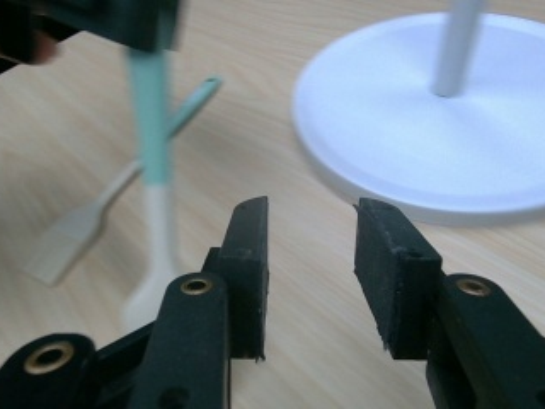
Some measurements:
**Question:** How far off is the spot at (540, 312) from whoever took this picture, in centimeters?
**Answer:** approx. 15.8 cm

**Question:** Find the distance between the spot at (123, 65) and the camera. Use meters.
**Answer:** approx. 0.368 m

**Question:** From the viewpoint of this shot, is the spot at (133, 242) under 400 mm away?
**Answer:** yes

